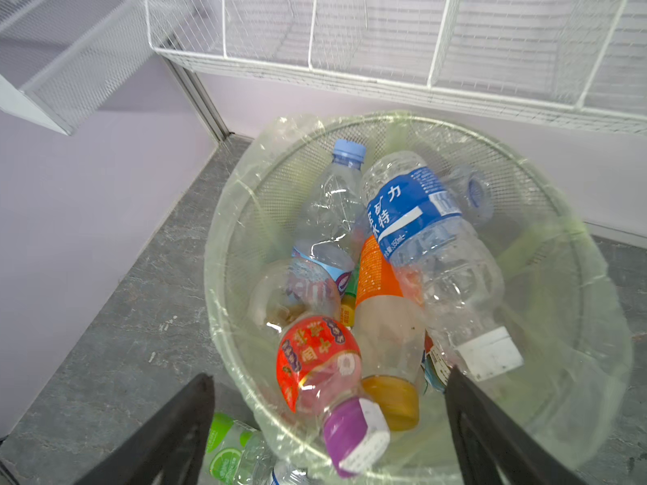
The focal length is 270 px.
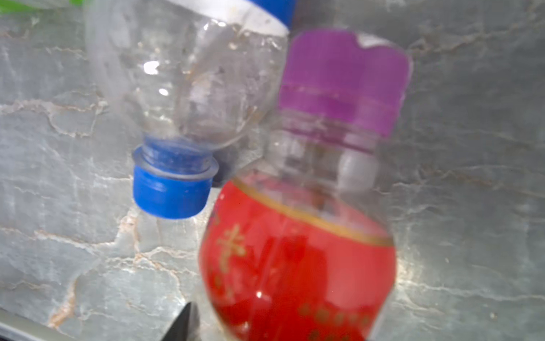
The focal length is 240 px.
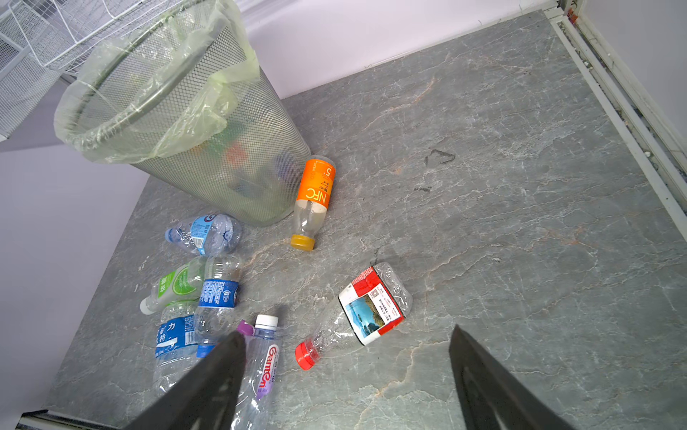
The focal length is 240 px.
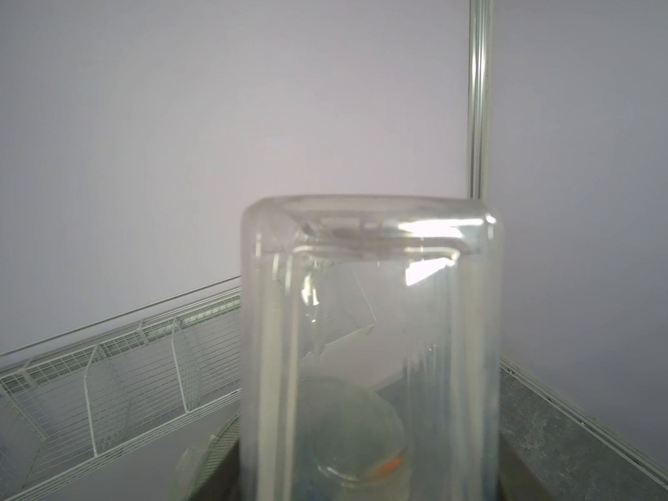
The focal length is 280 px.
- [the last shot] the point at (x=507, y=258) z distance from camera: 0.738 m.
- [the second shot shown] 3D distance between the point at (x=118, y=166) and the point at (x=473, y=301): 0.175 m.
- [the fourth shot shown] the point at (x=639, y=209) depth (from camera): 0.458 m.
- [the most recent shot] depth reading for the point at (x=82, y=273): 0.497 m.
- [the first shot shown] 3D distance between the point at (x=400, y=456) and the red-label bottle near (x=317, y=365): 0.062 m.
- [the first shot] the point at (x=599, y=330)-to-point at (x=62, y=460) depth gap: 0.303 m.
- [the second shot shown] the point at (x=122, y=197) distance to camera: 0.129 m.
